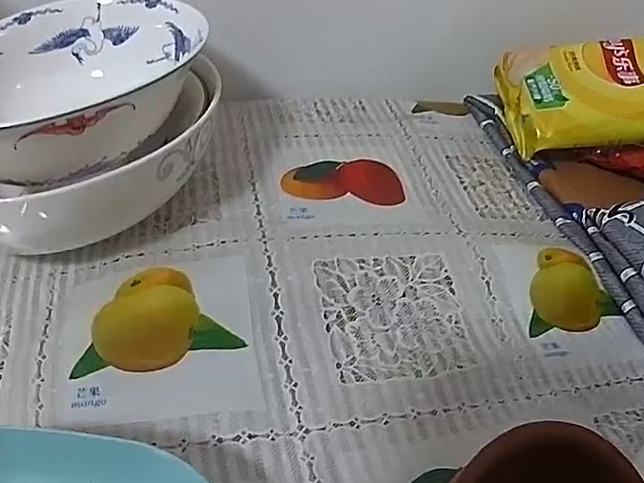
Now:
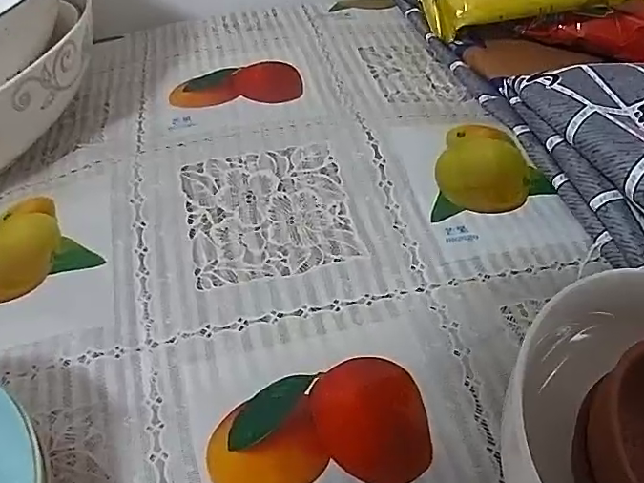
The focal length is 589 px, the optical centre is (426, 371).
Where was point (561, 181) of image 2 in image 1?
[630, 307]
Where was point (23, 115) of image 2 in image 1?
[161, 184]
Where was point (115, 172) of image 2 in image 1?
[242, 255]
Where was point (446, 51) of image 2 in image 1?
[523, 169]
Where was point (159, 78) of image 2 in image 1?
[265, 160]
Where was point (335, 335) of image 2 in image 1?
[466, 434]
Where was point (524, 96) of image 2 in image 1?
[604, 230]
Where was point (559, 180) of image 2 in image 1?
[628, 306]
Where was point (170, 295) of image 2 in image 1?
[317, 386]
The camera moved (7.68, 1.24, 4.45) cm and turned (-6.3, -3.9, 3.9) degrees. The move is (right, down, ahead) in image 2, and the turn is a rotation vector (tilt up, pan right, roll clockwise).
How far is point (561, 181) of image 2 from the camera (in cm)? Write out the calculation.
Match in image 1: (630, 307)
Lens distortion: too large to triangulate
Depth ≈ 29.4 cm
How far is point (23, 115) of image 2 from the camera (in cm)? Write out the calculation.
Match in image 1: (161, 184)
Lens distortion: too large to triangulate
Depth ≈ 22.3 cm
